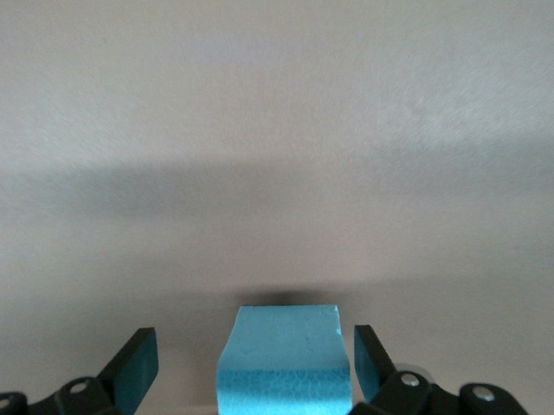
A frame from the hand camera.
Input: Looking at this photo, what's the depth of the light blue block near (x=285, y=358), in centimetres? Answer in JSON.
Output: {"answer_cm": 14.1}
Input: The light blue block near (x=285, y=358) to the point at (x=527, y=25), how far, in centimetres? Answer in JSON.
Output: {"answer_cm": 19.8}
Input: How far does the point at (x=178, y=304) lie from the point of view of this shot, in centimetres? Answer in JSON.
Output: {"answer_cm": 20.1}
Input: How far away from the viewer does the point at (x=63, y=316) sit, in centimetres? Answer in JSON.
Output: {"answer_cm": 20.7}
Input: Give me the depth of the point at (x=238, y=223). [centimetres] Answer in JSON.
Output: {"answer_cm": 19.0}
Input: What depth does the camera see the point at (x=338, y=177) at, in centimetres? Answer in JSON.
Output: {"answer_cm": 18.3}
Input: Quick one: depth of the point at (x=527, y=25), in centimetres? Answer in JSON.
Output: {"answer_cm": 16.5}
